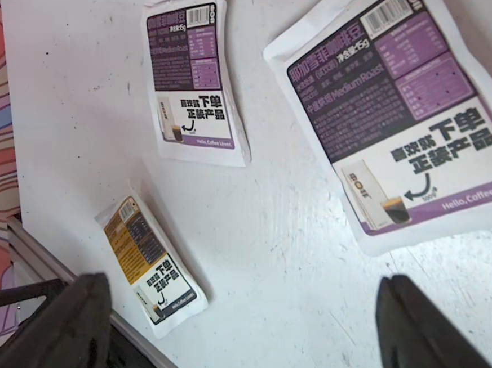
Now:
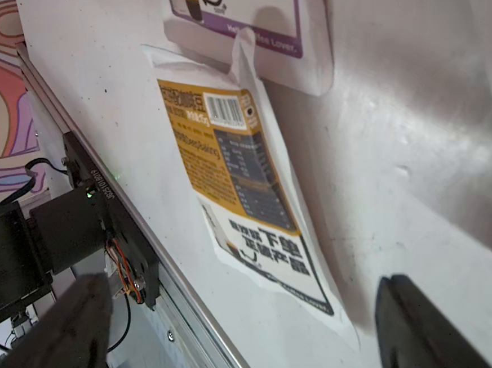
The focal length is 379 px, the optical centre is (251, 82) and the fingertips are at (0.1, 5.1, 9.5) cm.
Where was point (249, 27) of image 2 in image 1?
[208, 138]
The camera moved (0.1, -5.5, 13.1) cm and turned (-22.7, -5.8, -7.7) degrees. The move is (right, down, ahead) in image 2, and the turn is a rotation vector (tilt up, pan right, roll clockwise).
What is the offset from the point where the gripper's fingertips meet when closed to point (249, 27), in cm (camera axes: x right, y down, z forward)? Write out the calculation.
Same point in image 1: (208, 138)
Lens distortion: small, but non-square pixels can throw off triangulation
Estimated depth ≈ 14.3 cm
Right of the camera ≈ -0.1 cm
Down from the camera ≈ -1.9 cm
From the fingertips = (right, down, depth) - fingertips = (-0.1, -1.9, 14.3) - (0.1, 5.1, 9.5) = (-0.2, -7.0, 4.8) cm
If I closed now, would that point be between the fingertips? no
